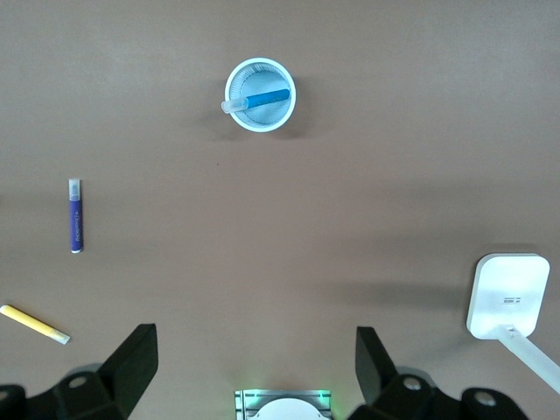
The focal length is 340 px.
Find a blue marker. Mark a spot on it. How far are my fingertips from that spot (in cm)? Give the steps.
Where the fingertips would meet: at (259, 334), depth ≈ 16.4 cm
Blue marker: at (76, 232), depth ≈ 57.9 cm
Ahead = object depth - fingertip depth = 57.9 - 16.4 = 41.5 cm
Right of the fingertips ≈ -34.3 cm
Down from the fingertips ≈ -2.4 cm
Distance = √(ahead² + right² + down²) = √(41.5² + (-34.3)² + (-2.4)²) = 53.9 cm
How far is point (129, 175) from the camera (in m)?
0.558
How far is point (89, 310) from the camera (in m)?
0.634
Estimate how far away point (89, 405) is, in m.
0.095
